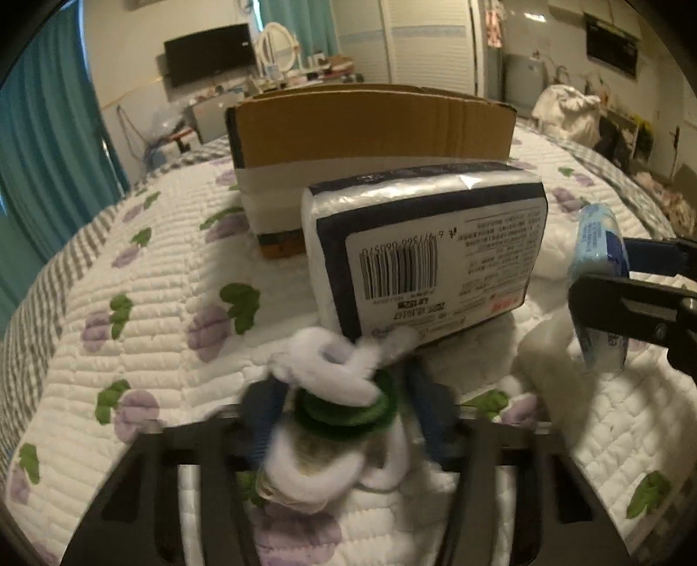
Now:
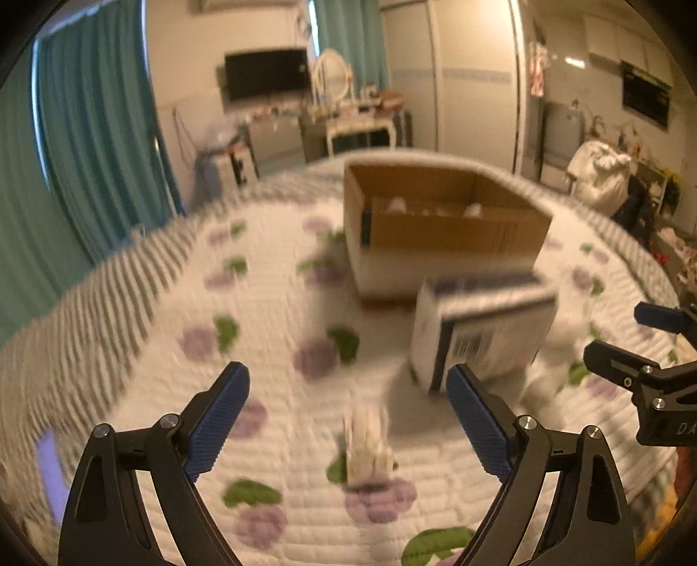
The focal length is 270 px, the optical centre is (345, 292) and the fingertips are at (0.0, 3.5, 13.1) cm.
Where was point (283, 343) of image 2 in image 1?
[176, 315]
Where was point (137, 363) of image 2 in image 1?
[51, 363]
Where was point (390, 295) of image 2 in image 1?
[293, 231]
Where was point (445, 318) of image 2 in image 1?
[324, 220]
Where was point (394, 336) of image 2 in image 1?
[305, 288]
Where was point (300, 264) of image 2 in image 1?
[206, 221]
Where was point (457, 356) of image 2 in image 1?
[377, 300]
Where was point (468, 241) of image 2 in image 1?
[395, 141]
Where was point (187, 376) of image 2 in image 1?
[86, 371]
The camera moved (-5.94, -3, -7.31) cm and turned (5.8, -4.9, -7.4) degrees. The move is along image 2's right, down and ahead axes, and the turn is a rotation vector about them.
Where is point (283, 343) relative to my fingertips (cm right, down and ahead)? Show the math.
Same point in image 1: (176, 315)
Lens distortion: too large to triangulate
Depth by eye: about 26.5 cm
Right of the camera = (x - centre x) * depth / focal length = (283 - 345) * 26.5 / 270 = -6.1 cm
Down from the camera = (y - centre y) * depth / focal length = (343 - 292) * 26.5 / 270 = 5.0 cm
Offset = (right, down, depth) - fingertips = (-6.1, 5.0, 26.5) - (0.0, 3.5, 13.1) = (-6.1, 1.5, 13.4) cm
Would the fingertips close on that exact spot? no
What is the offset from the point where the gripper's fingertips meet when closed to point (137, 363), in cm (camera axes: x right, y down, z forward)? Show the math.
Same point in image 1: (51, 363)
Lens distortion: too large to triangulate
Depth by eye: about 23.0 cm
Right of the camera: about -23.6 cm
Down from the camera: about 8.0 cm
Offset = (right, down, depth) - fingertips = (-23.6, 8.0, 23.0) - (0.0, 3.5, 13.1) = (-23.6, 4.5, 9.9) cm
Would the fingertips close on that exact spot? no
